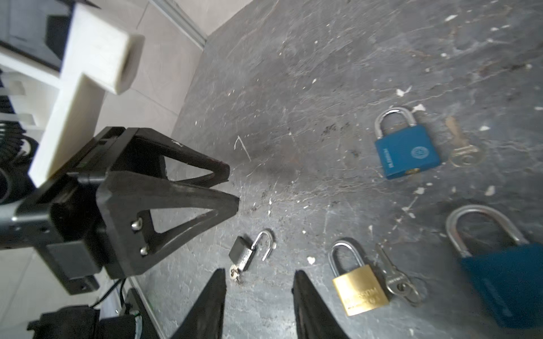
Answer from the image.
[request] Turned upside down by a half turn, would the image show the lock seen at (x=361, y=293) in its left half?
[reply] Yes.
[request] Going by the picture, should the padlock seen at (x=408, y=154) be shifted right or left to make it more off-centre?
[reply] Right.
